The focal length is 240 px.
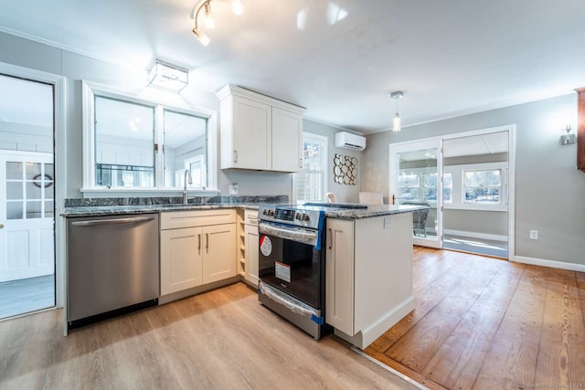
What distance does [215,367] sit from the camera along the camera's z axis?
4.78 ft

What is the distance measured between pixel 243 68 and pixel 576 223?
15.3ft

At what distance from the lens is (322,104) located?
3.66m

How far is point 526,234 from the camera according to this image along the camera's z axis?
354 cm

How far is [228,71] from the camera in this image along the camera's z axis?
2.63m

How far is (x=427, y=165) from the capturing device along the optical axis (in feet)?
15.0

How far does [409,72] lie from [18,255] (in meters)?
5.16

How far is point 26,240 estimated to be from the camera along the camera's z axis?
10.1 ft

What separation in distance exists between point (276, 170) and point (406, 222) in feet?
6.25

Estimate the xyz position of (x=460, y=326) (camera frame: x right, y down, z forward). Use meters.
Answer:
(1.32, 1.04, 1.89)

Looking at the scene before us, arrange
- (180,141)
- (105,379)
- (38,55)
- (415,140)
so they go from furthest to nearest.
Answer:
1. (415,140)
2. (180,141)
3. (38,55)
4. (105,379)

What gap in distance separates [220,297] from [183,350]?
816 mm

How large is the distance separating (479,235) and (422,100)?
167 inches

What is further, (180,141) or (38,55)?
(180,141)

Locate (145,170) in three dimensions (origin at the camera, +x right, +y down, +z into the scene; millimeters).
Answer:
(-1638, -276, 2684)

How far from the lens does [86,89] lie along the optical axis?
7.47ft

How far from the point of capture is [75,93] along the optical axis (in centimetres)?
224

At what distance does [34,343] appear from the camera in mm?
1660

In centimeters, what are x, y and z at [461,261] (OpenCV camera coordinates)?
(255, 101, 363)

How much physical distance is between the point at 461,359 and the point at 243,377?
136 cm

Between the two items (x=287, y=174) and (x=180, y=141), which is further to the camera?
(x=287, y=174)

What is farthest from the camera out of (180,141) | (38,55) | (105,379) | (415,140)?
(415,140)

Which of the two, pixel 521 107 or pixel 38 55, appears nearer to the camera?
pixel 38 55
